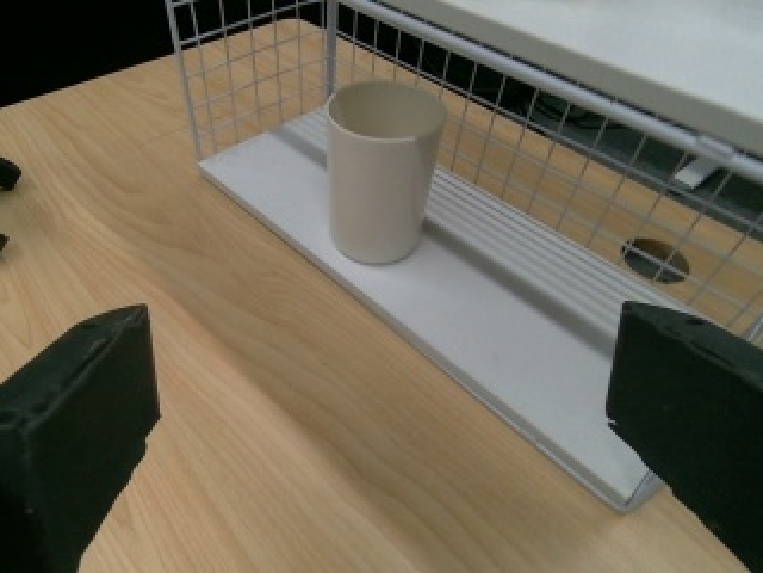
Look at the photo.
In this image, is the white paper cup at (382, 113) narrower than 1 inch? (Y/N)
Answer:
N
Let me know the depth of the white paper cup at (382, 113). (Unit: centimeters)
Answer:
Close to 34.3 centimeters.
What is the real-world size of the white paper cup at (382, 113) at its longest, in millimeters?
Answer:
116 millimeters or so.
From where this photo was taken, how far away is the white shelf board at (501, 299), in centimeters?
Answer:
It's 34.3 centimeters away.
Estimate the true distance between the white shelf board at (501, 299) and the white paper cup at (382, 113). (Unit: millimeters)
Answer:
Approximately 146 millimeters.
